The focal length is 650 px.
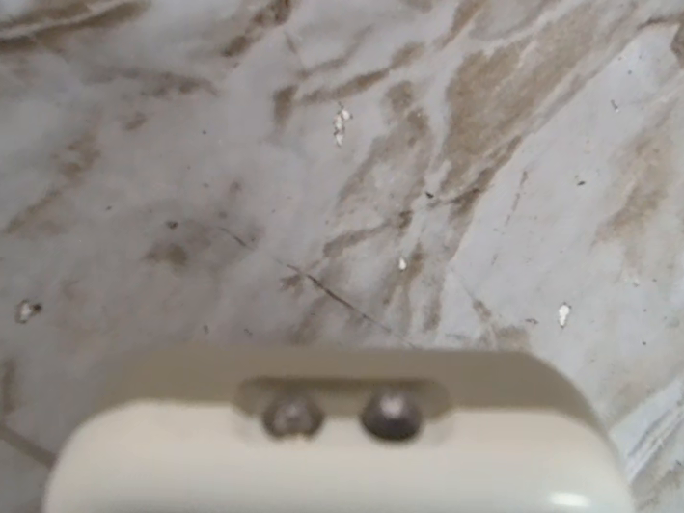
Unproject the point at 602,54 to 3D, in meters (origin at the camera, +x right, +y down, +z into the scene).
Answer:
(0.054, -0.039, 0.135)

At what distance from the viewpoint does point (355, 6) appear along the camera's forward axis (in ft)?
0.401

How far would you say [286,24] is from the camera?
0.119 metres

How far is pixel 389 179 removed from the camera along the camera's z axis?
0.126 meters

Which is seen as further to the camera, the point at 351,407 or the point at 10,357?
the point at 10,357

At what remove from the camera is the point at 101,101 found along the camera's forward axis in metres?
0.113

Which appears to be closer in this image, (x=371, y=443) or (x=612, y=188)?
(x=371, y=443)

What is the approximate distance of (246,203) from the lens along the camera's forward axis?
0.392 ft

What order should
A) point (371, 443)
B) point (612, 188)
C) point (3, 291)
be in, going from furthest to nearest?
point (612, 188) > point (3, 291) > point (371, 443)

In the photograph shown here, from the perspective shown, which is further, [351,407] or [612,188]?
[612,188]

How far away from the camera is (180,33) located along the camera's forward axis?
0.115m

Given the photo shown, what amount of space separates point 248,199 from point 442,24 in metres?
0.050

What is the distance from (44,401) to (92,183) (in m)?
0.037

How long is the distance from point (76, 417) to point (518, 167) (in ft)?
0.312

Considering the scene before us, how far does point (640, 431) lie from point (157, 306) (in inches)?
4.11

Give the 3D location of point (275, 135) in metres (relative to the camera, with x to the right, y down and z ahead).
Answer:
(-0.013, -0.021, 0.120)

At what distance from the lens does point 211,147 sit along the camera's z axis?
0.385ft

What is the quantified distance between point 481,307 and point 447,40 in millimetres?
50

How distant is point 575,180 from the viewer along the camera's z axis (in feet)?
0.444

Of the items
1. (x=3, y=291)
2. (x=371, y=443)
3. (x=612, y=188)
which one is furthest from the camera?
(x=612, y=188)

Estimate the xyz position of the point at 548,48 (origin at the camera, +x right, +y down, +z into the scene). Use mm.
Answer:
(42, -39, 132)

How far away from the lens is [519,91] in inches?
5.16

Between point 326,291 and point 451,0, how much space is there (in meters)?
0.058
